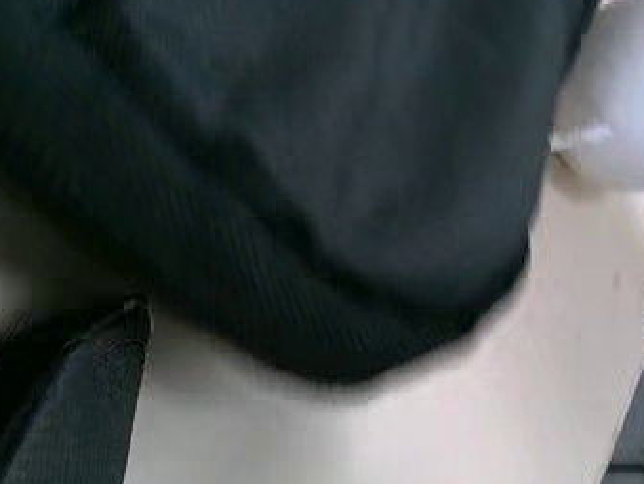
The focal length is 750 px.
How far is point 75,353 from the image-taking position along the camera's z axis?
2.92 inches

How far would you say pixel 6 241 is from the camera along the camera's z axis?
89 millimetres

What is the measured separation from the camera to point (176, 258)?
8.2cm

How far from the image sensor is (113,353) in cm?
8.0

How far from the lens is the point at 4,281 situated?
0.088 meters
